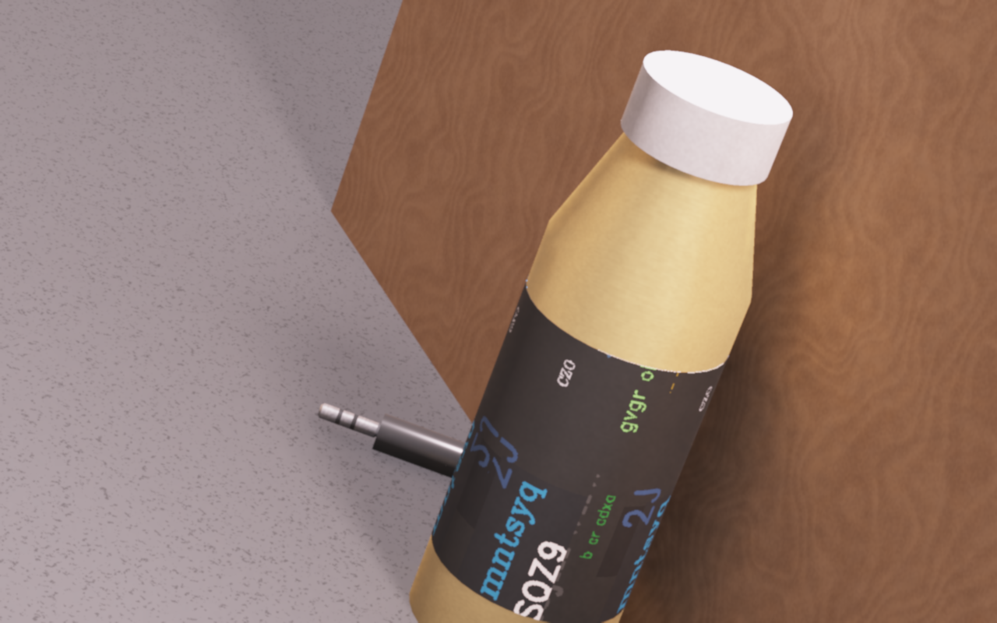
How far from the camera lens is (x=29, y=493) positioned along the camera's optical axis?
0.596 meters

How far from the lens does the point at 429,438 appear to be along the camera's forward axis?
2.156ft

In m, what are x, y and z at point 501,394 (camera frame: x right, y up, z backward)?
(0.001, -0.016, -0.580)

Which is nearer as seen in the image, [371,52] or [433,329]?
[433,329]

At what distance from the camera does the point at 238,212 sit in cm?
75.1

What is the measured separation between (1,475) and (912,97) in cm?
19.8

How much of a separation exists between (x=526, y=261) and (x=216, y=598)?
0.423 feet

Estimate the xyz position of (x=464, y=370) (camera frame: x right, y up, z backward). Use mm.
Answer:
(-8, -14, -695)

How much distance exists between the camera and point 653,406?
56.9 centimetres

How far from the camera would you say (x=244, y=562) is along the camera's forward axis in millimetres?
599

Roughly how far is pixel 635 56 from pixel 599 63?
1.5 cm

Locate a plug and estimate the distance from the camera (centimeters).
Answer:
(402, 440), 65.6 centimeters

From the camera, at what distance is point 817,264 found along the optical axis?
57.1 cm

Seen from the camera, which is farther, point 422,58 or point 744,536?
point 422,58

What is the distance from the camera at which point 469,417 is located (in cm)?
69.1

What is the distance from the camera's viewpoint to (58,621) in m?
0.558

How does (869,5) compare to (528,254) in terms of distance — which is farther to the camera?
(528,254)

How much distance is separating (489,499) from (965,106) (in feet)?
0.405
